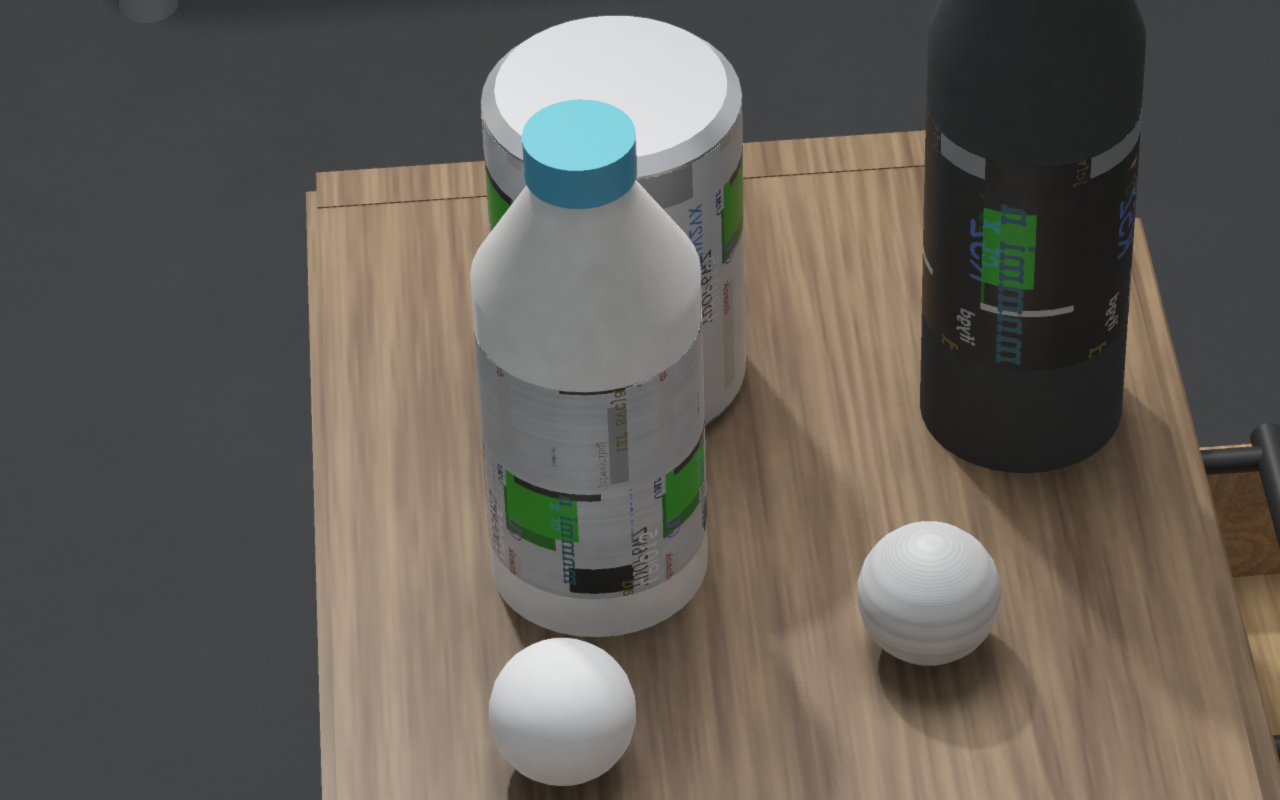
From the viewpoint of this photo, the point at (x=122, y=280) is 1895 mm away.
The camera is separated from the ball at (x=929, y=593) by 1157 mm.
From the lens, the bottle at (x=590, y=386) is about 1133 mm away.
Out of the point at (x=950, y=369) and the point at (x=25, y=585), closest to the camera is the point at (x=950, y=369).
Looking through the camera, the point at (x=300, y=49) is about 2017 mm away.
